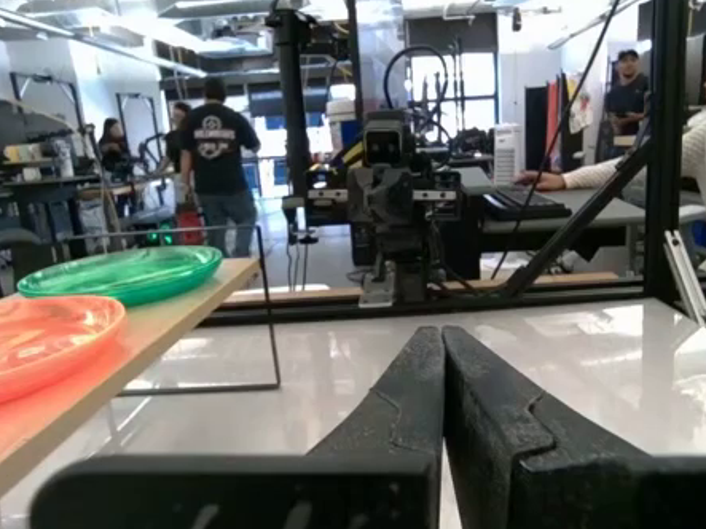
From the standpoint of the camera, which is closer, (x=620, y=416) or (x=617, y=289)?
(x=620, y=416)

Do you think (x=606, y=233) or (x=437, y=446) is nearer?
(x=437, y=446)

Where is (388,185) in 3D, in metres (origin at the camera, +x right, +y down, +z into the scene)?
(0.039, -0.086, 0.566)

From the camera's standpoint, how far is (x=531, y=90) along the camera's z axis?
4.748 meters

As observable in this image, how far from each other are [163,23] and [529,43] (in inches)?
128.97

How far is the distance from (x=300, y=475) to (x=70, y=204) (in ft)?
13.282

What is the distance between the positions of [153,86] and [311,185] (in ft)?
14.096

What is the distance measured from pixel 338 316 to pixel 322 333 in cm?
6.2

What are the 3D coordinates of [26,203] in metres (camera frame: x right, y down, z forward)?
(-2.099, -0.395, 3.478)

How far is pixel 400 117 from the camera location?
0.623 m

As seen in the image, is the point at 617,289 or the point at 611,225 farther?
the point at 611,225

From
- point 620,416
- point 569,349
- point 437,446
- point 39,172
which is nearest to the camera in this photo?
point 437,446

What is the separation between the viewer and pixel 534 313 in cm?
71.6

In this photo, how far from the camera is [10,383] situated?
0.253 m

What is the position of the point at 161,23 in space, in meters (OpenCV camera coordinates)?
(-1.650, -2.095, 4.608)

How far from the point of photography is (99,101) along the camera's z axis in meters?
4.713

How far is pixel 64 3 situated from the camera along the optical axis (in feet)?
14.670

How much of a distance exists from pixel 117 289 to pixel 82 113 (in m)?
4.962

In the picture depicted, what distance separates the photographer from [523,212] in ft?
3.344

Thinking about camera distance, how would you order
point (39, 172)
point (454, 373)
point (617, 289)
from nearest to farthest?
1. point (454, 373)
2. point (617, 289)
3. point (39, 172)

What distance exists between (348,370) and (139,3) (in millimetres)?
4932

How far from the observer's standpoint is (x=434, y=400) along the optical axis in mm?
72

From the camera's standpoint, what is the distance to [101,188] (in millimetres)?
3710
